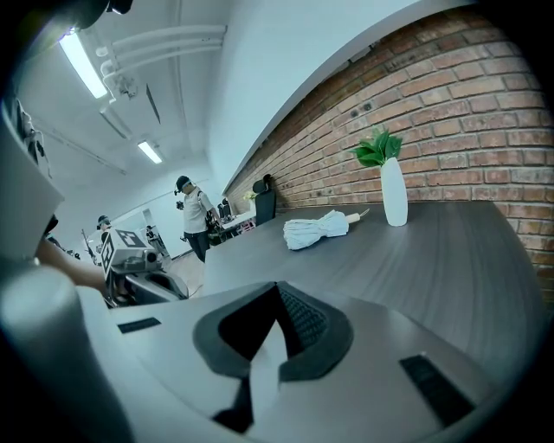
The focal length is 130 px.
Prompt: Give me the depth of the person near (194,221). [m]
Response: 1.52 meters

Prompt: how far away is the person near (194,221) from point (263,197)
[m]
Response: 0.97 meters

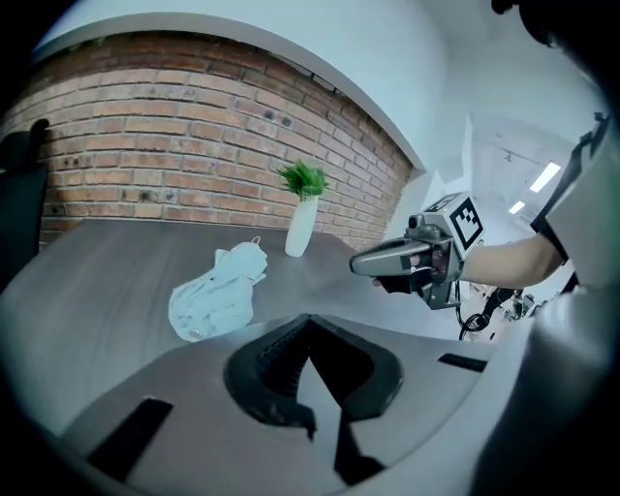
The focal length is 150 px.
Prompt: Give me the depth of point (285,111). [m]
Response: 0.43 meters

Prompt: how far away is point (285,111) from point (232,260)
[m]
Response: 0.56 meters

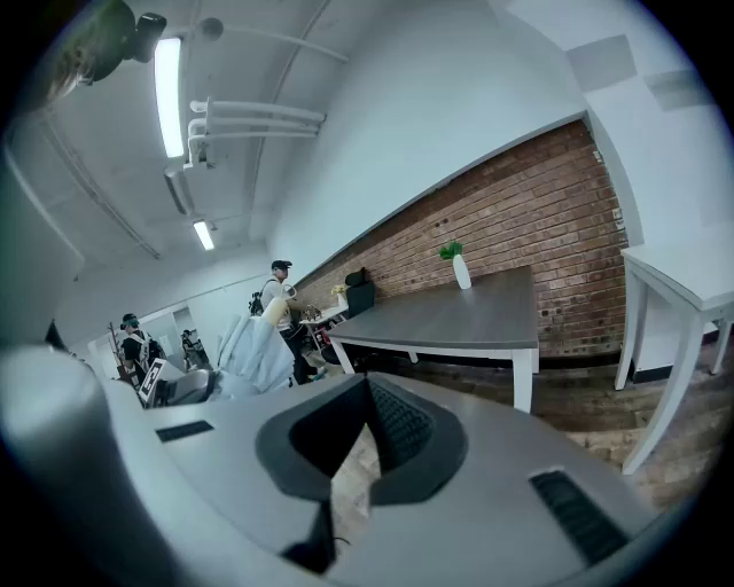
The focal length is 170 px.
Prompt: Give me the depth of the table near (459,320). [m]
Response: 0.60 meters

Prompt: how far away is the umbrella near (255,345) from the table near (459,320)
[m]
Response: 0.63 meters

